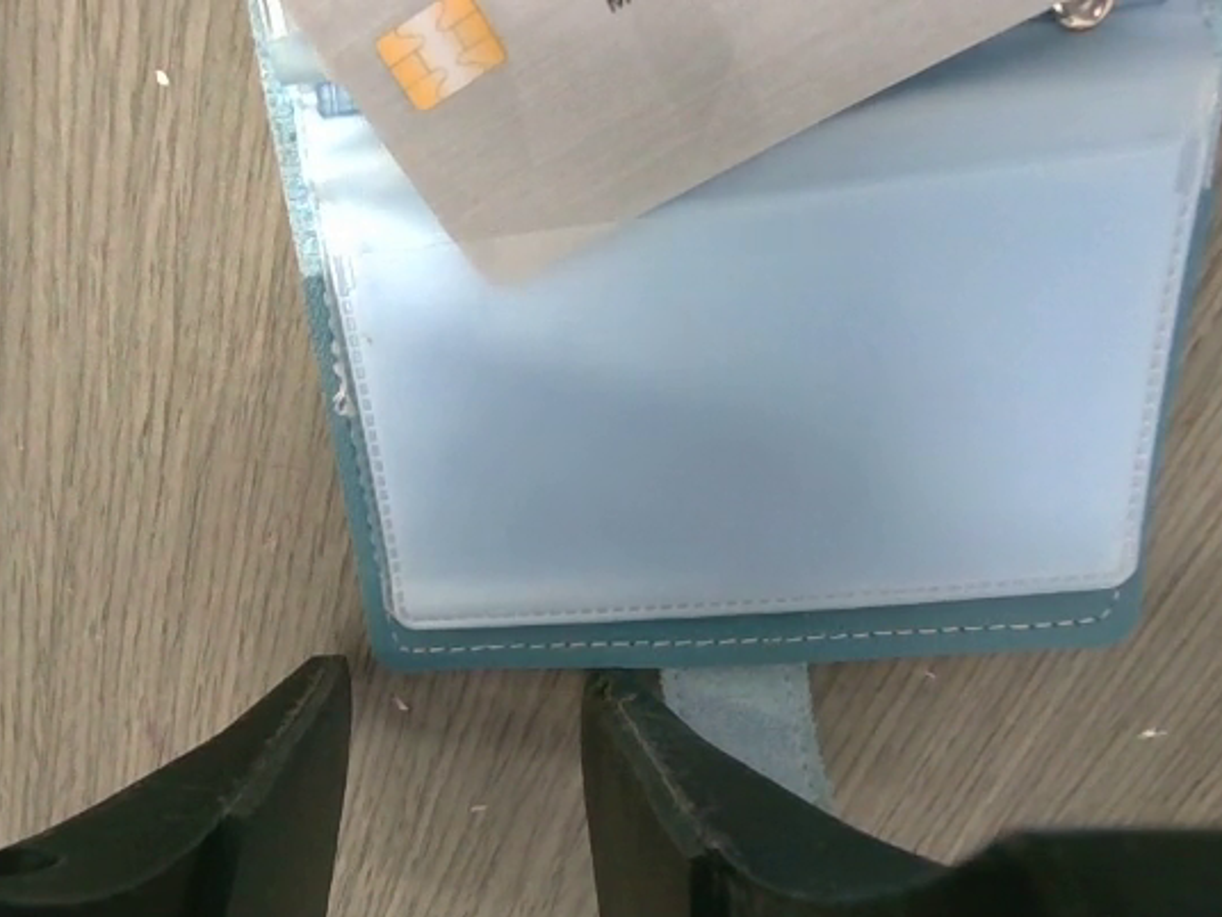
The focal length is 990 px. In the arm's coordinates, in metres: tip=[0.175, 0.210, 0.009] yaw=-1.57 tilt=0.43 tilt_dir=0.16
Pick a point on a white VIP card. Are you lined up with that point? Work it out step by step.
White VIP card: pixel (552, 108)
Where the gripper would land: (459, 670)
Gap right in the picture: about 0.012 m
Gap up in the picture: about 0.079 m
Picture right, in the arm's axes = (cos(yaw), sin(yaw)) = (cos(-1.57), sin(-1.57)) = (0.001, -1.000)
Picture up, in the arm's axes = (-sin(yaw), cos(yaw)) = (1.000, 0.001)
Move = gap right * picture right + gap up * picture up = 0.012 * (0.001, -1.000) + 0.079 * (1.000, 0.001) = (0.079, -0.012) m
Goal = tip + move = (0.175, 0.210) + (0.079, -0.012) = (0.254, 0.198) m
Distance to move = sqrt(0.079^2 + (-0.012)^2) = 0.080 m
Lined up (within 0.02 m)? 0.080 >= 0.02, so no
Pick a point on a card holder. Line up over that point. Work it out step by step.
Card holder: pixel (762, 443)
Where the gripper would land: (459, 670)
Gap right in the picture: about 0.039 m
Gap up in the picture: about 0.042 m
Picture right, in the arm's axes = (cos(yaw), sin(yaw)) = (cos(-1.57), sin(-1.57)) = (0.001, -1.000)
Picture up, in the arm's axes = (-sin(yaw), cos(yaw)) = (1.000, 0.001)
Move = gap right * picture right + gap up * picture up = 0.039 * (0.001, -1.000) + 0.042 * (1.000, 0.001) = (0.042, -0.039) m
Goal = tip + move = (0.175, 0.210) + (0.042, -0.039) = (0.217, 0.171) m
Distance to move = sqrt(0.042^2 + (-0.039)^2) = 0.057 m
Lined up before moving (within 0.02 m)? 0.057 >= 0.02, so no
